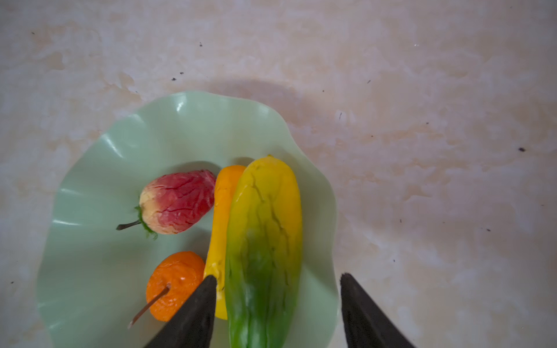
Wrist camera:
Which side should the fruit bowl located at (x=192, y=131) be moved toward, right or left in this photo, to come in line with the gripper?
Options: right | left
right
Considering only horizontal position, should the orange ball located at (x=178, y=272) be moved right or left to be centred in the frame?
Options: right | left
right
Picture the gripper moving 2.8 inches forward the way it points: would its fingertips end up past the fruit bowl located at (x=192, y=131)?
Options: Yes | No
No
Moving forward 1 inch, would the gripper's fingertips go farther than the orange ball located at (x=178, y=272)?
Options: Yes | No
No
